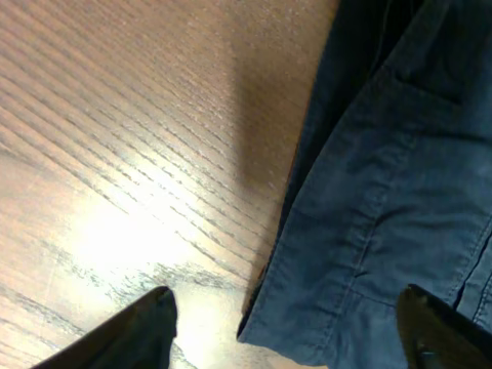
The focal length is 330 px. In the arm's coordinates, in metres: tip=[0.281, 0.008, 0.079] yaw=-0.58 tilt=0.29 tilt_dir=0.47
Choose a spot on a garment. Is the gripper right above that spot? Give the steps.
Garment: at (450, 196)
Spot straight below the gripper: (260, 212)
Offset right in the image ≈ 0.113 m
Offset up in the image ≈ 0.007 m
Image right, in the arm's axes = (cos(yaw), sin(yaw)) = (cos(-0.58), sin(-0.58)) = (0.836, -0.548)
Image up, in the arm's axes = (-sin(yaw), cos(yaw)) = (0.548, 0.836)
Move = offset right × image right + offset up × image up = 0.113 × (0.836, -0.548) + 0.007 × (0.548, 0.836) = (0.098, -0.056) m
Target = tip + move = (0.281, 0.008) + (0.098, -0.056) = (0.379, -0.048) m
Length of the move = √(0.098² + (-0.056)²) = 0.113 m
Lined up (within 0.02 m)? 0.113 ≥ 0.02, so no
